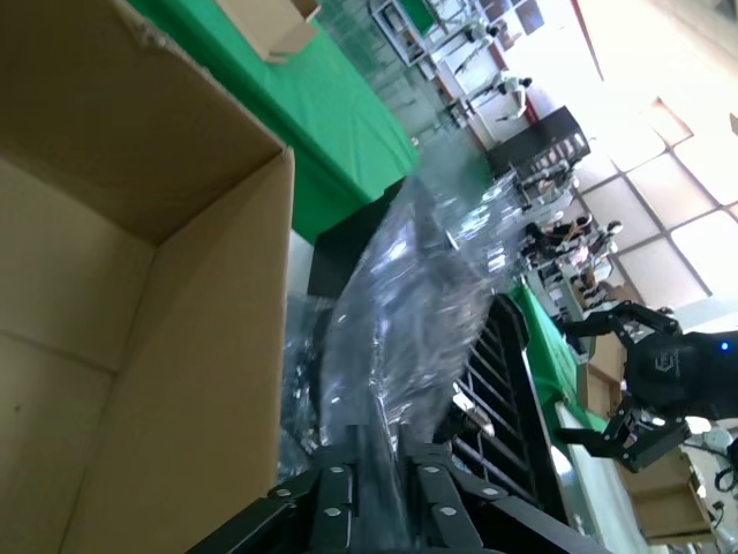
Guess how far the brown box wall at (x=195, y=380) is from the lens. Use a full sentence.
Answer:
Along the camera's viewing axis, the brown box wall at (x=195, y=380) is 0.252 metres out.
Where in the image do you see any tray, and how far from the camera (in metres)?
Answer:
(x=509, y=380), 0.658 metres
